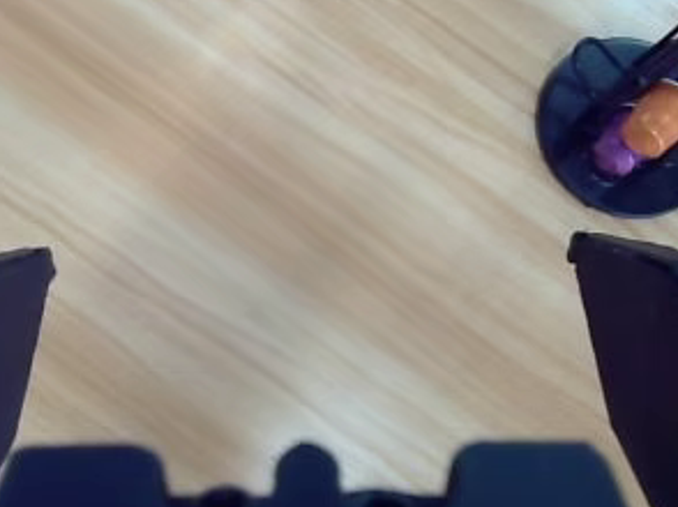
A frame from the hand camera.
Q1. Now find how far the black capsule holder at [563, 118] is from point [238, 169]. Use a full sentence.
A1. The Euclidean distance from point [238, 169] to the black capsule holder at [563, 118] measures 0.192 meters.

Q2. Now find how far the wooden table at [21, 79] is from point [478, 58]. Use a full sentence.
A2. The Euclidean distance from point [478, 58] to the wooden table at [21, 79] measures 0.261 meters.

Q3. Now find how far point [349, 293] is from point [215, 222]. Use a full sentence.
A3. The Euclidean distance from point [215, 222] to point [349, 293] measures 0.083 meters.

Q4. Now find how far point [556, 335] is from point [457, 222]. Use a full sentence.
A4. The Euclidean distance from point [457, 222] to point [556, 335] measures 0.085 meters.

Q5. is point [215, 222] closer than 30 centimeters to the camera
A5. No.

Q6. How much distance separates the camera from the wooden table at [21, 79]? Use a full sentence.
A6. The wooden table at [21, 79] lies at roughly 0.376 meters from the camera.

